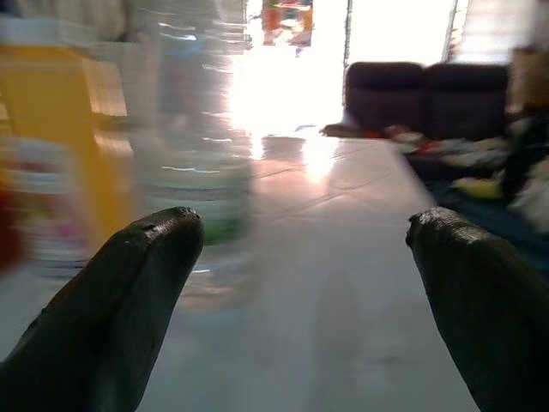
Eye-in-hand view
Prompt: How far away does pixel <473, 293> sit from the point where this was shot? Tell me briefly.
Response: The camera is 0.072 meters from pixel <473, 293>.

Prompt: How far away does pixel <468, 268> sit from the point where this was shot? Tell me briefly.
Response: The camera is 0.073 meters from pixel <468, 268>.

Prompt: How far away does pixel <305, 340> sit from the point where this was shot? Tell me briefly.
Response: The camera is 0.222 meters from pixel <305, 340>.

Prompt: How far away does pixel <226, 294> sit from the point where this was shot? Tell me briefly.
Response: The camera is 0.252 meters from pixel <226, 294>.

Prompt: How far away does pixel <364, 239> sit from the point where this was shot? Tell me briefly.
Response: The camera is 0.351 meters from pixel <364, 239>.

Prompt: How far away does pixel <185, 254> sit from the point where this was shot? Tell me briefly.
Response: The camera is 0.093 meters from pixel <185, 254>.

